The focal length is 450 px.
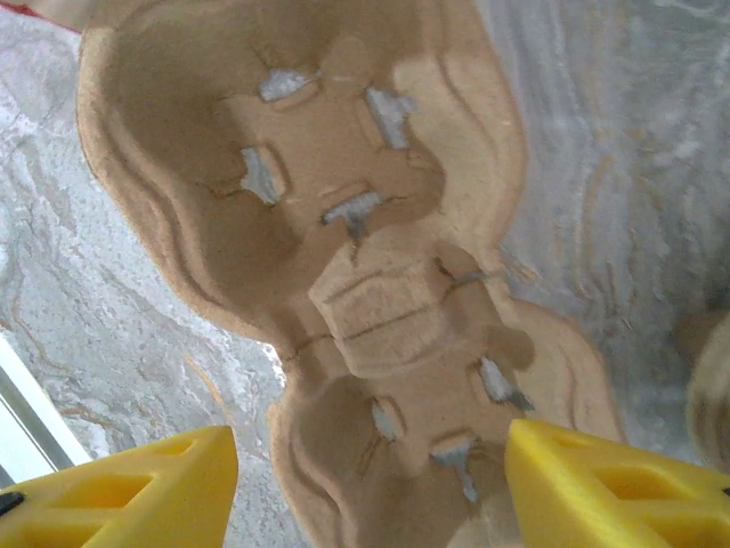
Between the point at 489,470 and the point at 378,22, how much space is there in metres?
0.164

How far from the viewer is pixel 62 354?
181 mm

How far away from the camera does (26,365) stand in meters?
0.183

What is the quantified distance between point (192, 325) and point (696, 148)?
19.8 centimetres

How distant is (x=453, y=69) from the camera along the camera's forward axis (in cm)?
11.6

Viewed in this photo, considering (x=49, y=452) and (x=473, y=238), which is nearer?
(x=473, y=238)

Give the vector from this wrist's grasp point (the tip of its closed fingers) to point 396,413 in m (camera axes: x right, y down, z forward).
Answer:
(0.011, 0.021, 0.087)

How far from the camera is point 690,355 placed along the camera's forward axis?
17.0 centimetres

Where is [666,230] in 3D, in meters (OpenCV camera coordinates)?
(0.111, -0.016, 0.163)

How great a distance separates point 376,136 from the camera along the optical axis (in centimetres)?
15.6

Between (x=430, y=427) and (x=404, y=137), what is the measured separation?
11.5 cm

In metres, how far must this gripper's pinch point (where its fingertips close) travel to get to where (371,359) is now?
0.037

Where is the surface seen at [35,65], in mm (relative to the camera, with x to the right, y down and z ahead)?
(-115, -73, 153)

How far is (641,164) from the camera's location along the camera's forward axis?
0.518 feet

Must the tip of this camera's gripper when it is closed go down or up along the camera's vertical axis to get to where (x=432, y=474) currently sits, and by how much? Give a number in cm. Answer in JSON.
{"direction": "down", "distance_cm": 4.6}

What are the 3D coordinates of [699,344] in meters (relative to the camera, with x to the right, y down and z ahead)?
(0.120, 0.025, 0.159)

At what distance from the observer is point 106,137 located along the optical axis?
11.5 cm

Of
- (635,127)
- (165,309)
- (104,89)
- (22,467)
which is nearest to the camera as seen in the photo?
(104,89)

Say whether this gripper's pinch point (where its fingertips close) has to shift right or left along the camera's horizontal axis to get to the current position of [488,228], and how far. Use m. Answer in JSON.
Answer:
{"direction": "right", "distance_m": 0.033}

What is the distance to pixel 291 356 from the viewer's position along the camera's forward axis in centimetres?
13.0

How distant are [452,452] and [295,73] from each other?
160 millimetres

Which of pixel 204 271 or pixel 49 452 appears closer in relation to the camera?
pixel 204 271

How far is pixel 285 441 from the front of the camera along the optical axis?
0.134m

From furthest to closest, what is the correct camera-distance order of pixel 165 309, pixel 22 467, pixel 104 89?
1. pixel 22 467
2. pixel 165 309
3. pixel 104 89

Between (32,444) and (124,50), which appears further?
(32,444)

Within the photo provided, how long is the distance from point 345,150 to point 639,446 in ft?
0.564

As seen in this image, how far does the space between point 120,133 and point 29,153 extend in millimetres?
73
